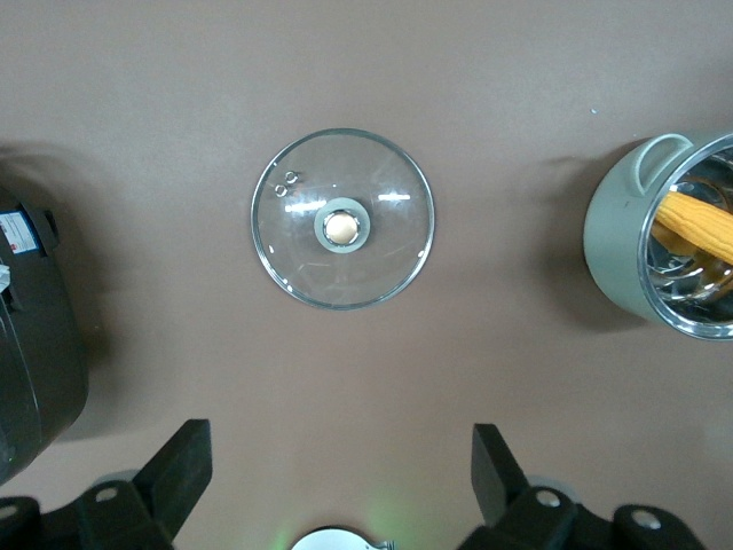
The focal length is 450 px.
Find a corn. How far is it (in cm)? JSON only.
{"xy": [693, 224], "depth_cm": 51.3}
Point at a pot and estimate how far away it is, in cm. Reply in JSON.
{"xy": [613, 246], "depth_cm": 52.9}
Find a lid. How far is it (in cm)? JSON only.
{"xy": [341, 218], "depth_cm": 53.2}
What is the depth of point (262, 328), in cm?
61.8
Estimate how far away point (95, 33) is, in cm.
52.1
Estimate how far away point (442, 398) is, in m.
0.66
